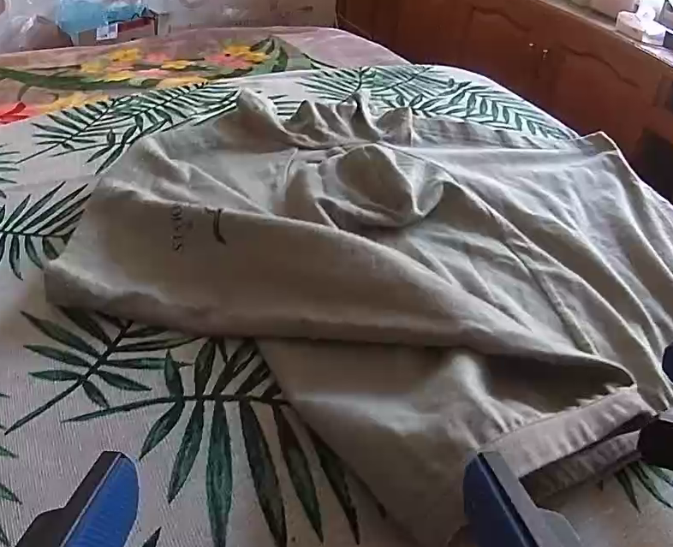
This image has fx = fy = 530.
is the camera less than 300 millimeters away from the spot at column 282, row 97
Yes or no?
no
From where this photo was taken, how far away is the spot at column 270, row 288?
~202 millimeters
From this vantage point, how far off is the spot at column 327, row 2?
~2061 millimeters
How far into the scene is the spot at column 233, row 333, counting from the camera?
~195 millimeters
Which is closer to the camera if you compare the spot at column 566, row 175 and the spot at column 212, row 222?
the spot at column 212, row 222
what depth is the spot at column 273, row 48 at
~1276 millimeters
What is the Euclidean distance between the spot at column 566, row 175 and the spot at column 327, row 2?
~2056 millimeters
